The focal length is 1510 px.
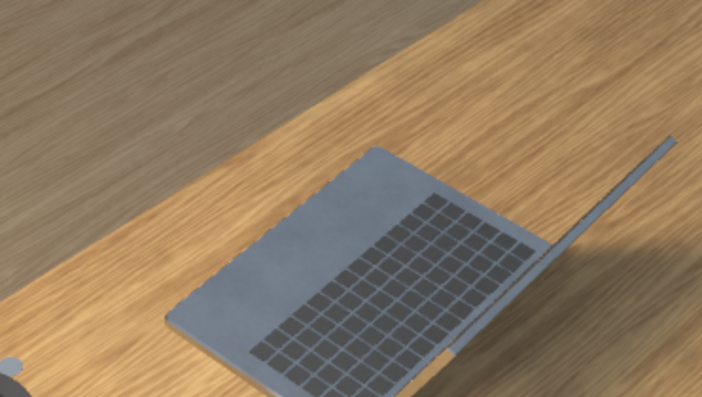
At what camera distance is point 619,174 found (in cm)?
147.4

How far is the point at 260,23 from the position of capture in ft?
9.033

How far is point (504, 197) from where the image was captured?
1438 mm

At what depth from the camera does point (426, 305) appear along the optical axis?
4.302 ft

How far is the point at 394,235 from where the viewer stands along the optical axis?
4.495 ft

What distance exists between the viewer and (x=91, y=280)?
51.73 inches

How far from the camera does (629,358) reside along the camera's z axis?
130.6cm

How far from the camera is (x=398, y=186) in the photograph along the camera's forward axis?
1.419 meters

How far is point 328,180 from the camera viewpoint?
4.705 feet
